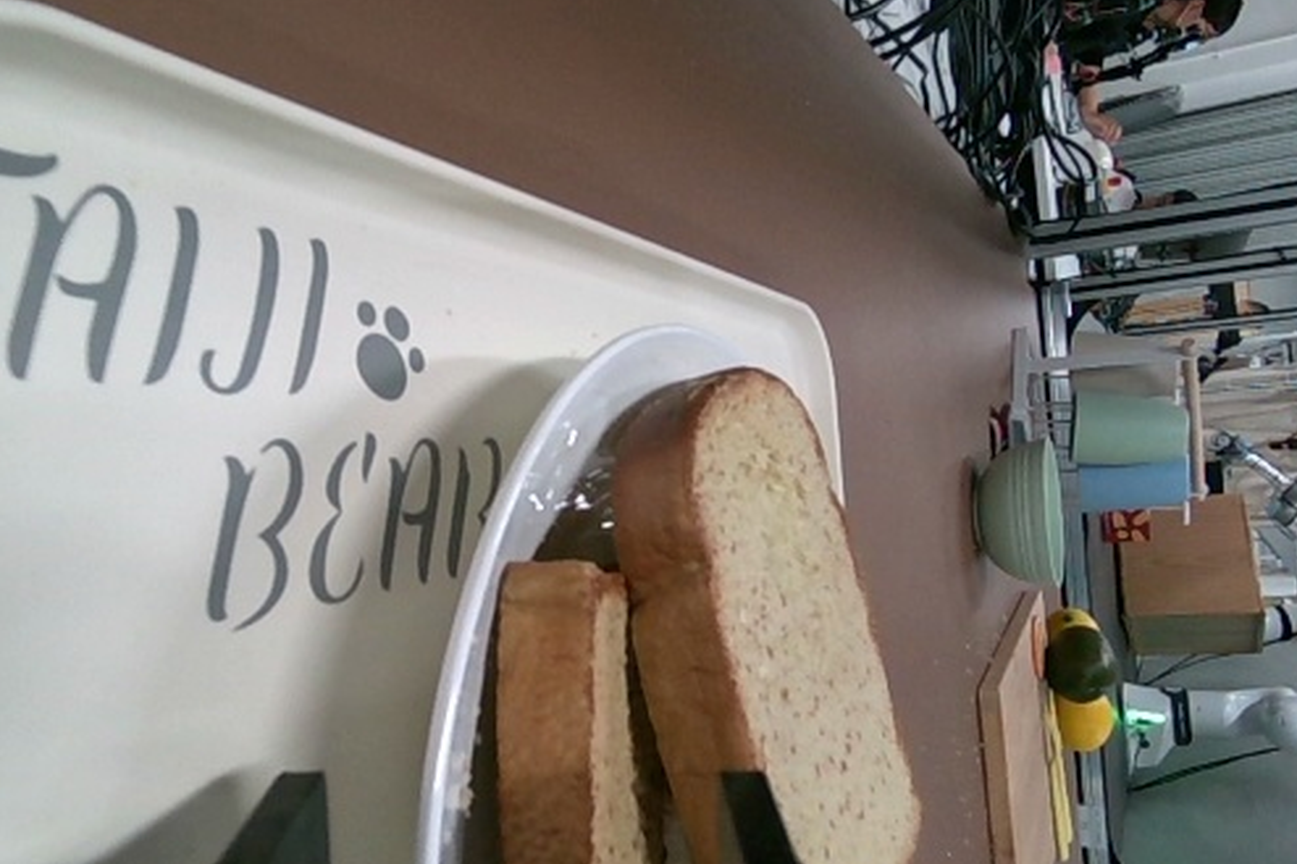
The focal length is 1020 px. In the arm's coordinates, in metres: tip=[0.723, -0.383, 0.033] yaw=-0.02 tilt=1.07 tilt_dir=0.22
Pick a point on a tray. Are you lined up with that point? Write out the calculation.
Tray: at (53, 576)
Where the gripper would land if lowered vertically: (458, 808)
Gap right in the image ≈ -0.059 m
Gap up in the image ≈ 0.041 m
Image right, in the arm's axes = (cos(yaw), sin(yaw)) = (cos(-0.02), sin(-0.02)) = (1.000, -0.020)
Image up, in the arm's axes = (-sin(yaw), cos(yaw)) = (0.020, 1.000)
Move = gap right * image right + gap up * image up = -0.059 * (1.000, -0.020) + 0.041 * (0.020, 1.000) = (-0.058, 0.042) m
New position = tip + move = (0.723, -0.383) + (-0.058, 0.042) = (0.665, -0.341) m
Length of the move = sqrt((-0.058)^2 + 0.042^2) = 0.072 m
Lined up (within 0.02 m)? 0.072 >= 0.02, so no
